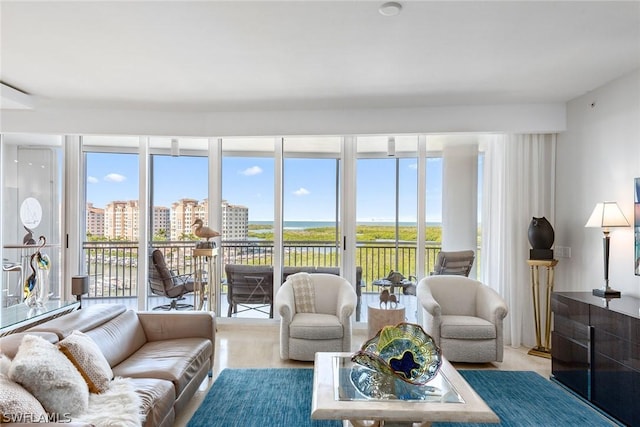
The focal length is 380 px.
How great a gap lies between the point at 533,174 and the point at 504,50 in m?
1.93

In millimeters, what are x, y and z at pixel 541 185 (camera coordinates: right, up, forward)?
(2521, 319, 4277)

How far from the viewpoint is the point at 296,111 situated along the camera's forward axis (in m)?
4.47

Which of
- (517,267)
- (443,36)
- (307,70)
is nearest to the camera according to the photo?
(443,36)

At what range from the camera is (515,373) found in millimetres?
3477

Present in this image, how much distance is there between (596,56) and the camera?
2957 millimetres

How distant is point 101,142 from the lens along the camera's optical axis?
484 centimetres

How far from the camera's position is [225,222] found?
16.3 ft

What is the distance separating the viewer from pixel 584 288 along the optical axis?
12.6 ft

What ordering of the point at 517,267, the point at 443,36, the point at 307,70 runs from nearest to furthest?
the point at 443,36 < the point at 307,70 < the point at 517,267

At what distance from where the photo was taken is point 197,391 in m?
3.07

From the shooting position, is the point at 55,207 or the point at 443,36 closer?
the point at 443,36

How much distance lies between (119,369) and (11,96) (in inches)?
124

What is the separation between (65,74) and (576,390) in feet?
17.0

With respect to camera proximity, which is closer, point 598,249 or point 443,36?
point 443,36

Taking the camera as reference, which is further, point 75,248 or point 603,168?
point 75,248

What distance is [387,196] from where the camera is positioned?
189 inches

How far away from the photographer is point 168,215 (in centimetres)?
494

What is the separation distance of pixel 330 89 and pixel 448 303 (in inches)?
101

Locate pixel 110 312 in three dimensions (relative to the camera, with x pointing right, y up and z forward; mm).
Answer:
(-1664, -786, 2984)

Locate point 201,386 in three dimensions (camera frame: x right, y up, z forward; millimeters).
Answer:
(-1001, -1462, 3176)

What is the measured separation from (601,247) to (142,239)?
16.8ft

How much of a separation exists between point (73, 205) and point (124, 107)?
57.6 inches
